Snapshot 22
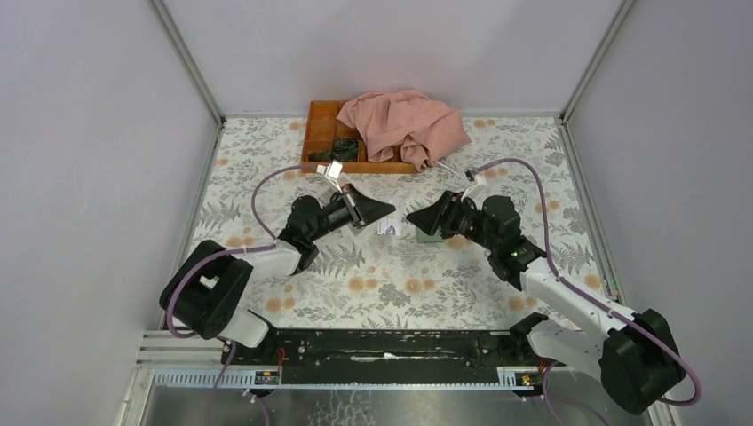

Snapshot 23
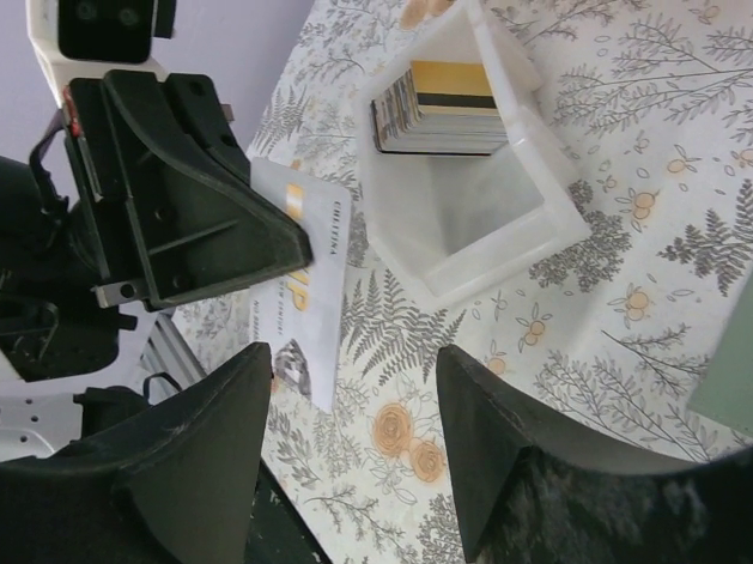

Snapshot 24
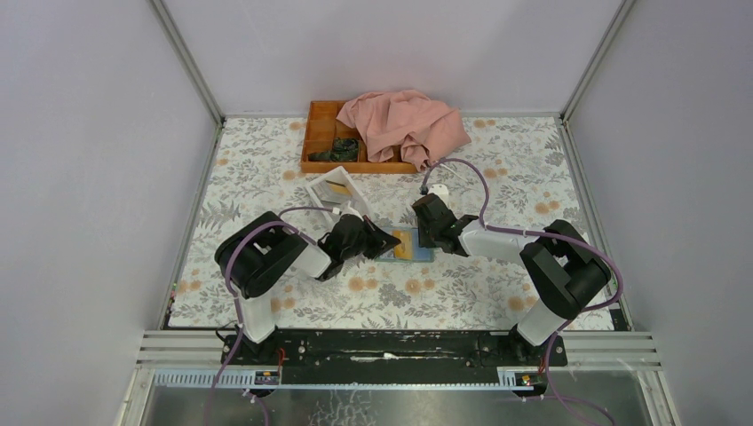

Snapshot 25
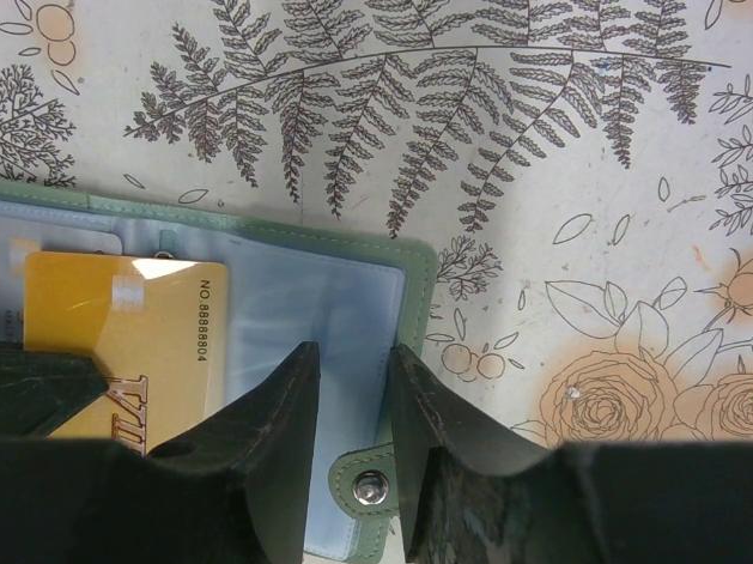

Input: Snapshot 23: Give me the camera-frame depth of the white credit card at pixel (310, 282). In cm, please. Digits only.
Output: 18.3
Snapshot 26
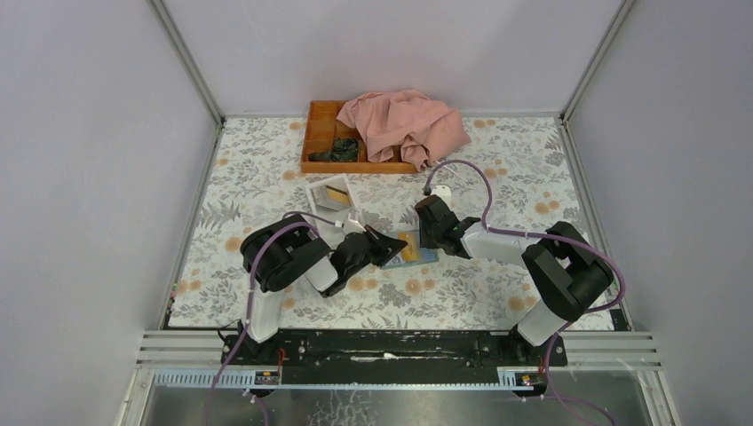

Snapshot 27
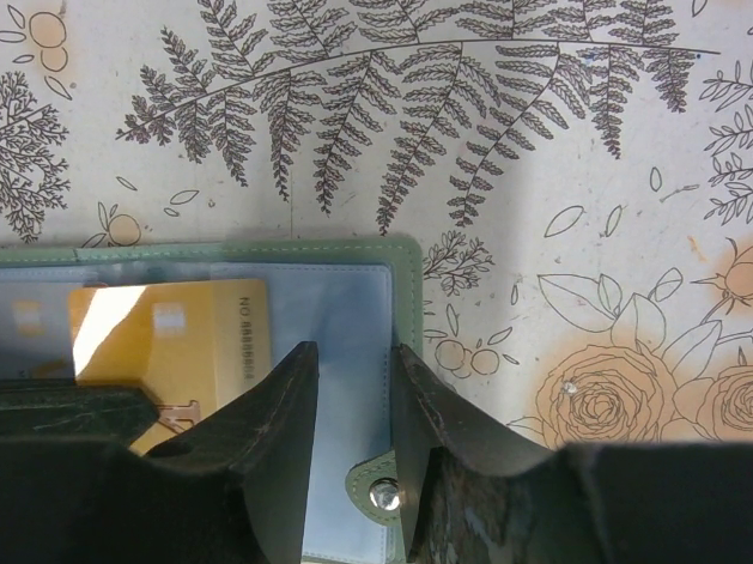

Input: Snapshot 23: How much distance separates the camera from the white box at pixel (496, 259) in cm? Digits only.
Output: 31.7
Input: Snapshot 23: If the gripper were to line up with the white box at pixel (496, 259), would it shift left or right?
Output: right
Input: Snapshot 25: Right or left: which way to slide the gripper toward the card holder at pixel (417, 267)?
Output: right
